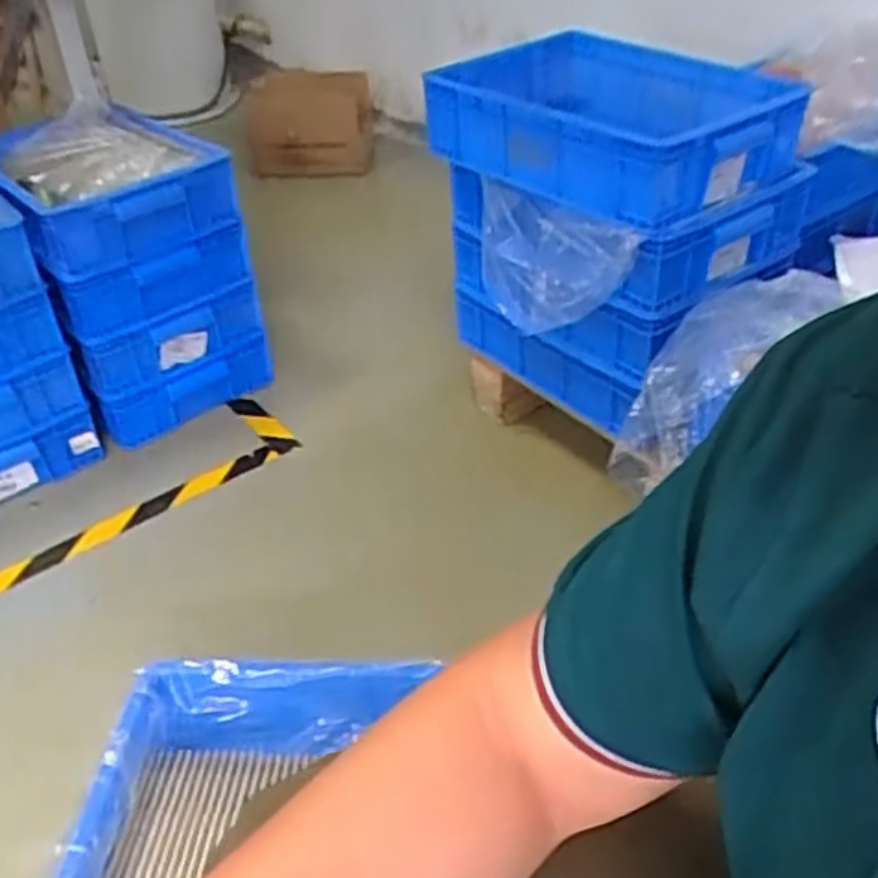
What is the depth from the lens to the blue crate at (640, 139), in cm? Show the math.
Edge pixels: (422, 78), (794, 164)
Physical size across the view ~ 51.2 cm
Size in the image = sqrt((794 - 422)**2 + (164 - 78)**2) = 382 px
Focal length ~ 890 px
Distance from the camera = focal length * physical size / size in the image = 890 * 51.2 / 382 = 119.3 cm
